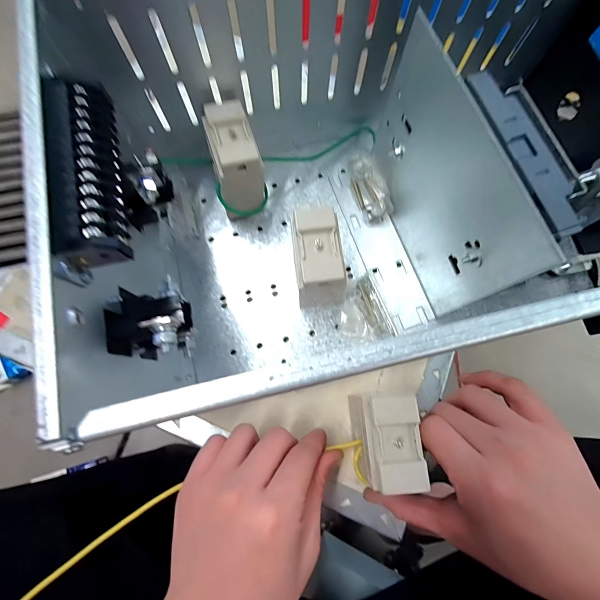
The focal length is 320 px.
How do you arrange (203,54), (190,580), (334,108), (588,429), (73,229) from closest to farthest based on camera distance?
1. (73,229)
2. (190,580)
3. (203,54)
4. (334,108)
5. (588,429)

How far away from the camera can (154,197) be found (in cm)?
22.8

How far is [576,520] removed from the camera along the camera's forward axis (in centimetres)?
18.6

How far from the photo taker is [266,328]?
301mm

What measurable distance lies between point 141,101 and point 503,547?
1.307 ft

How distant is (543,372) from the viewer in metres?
0.854

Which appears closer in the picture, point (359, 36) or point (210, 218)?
point (359, 36)

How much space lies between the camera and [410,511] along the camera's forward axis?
230mm

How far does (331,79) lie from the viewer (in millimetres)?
277

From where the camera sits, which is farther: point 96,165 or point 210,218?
point 210,218

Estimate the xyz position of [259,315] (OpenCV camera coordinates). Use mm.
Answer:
(-38, 15, 304)

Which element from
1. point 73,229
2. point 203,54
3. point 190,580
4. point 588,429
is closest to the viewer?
point 73,229

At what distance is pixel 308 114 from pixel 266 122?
4.1 centimetres

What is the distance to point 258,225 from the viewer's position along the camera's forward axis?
0.324 meters

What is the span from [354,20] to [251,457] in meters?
0.319

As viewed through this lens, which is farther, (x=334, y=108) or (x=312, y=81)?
(x=334, y=108)

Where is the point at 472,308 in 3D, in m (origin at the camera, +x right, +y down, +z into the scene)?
(0.166, 0.008, 0.307)

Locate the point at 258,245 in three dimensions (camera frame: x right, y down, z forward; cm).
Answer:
(-4.1, -5.5, 32.1)

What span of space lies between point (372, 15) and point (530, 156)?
0.152 m

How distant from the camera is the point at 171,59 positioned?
230 millimetres

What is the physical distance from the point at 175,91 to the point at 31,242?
184 millimetres

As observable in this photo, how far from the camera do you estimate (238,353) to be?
0.965ft

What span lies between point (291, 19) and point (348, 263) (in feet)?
0.631
